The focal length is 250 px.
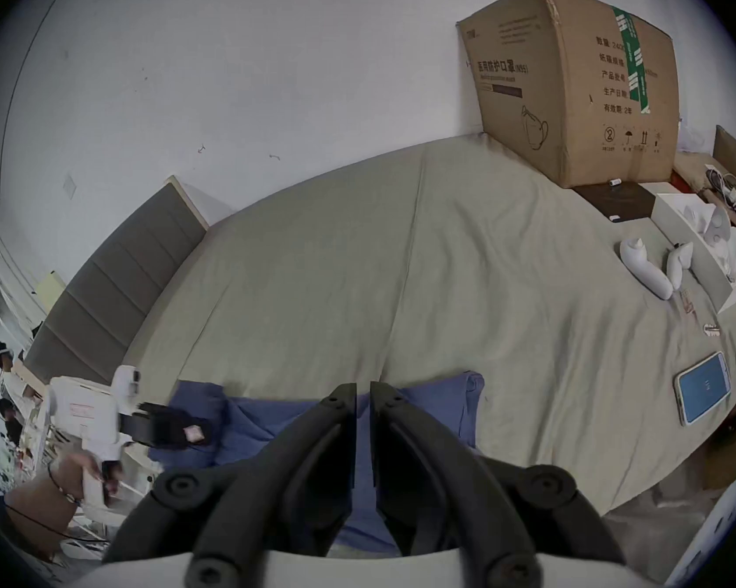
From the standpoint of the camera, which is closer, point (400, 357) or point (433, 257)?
point (400, 357)

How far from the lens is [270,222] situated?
827mm

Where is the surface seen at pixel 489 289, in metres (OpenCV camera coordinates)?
(0.184, -0.005, 0.350)

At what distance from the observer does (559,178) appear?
0.459 metres

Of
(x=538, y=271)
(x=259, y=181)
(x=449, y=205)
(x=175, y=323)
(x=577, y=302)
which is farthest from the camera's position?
(x=259, y=181)

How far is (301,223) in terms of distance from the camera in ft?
2.384

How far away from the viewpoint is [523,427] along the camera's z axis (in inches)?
8.52

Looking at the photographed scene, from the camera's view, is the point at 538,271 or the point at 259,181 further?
the point at 259,181

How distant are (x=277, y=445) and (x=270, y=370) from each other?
0.357 m

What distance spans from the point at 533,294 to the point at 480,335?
0.360 feet

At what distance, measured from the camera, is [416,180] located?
672mm

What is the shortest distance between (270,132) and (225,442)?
1.127 metres

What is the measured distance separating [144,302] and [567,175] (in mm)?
1506

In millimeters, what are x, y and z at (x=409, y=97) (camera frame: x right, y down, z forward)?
(172, -783, 786)

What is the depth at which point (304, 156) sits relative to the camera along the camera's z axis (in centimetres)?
97.9

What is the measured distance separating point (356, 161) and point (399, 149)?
0.651ft

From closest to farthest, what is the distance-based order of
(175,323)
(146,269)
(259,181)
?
(175,323), (146,269), (259,181)

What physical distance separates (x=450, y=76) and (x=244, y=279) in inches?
41.87

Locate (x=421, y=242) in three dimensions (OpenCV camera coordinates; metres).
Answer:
(0.104, -0.100, 0.472)

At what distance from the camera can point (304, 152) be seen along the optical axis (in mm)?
967

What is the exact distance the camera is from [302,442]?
0.067 m

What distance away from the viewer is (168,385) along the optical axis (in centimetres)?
43.9
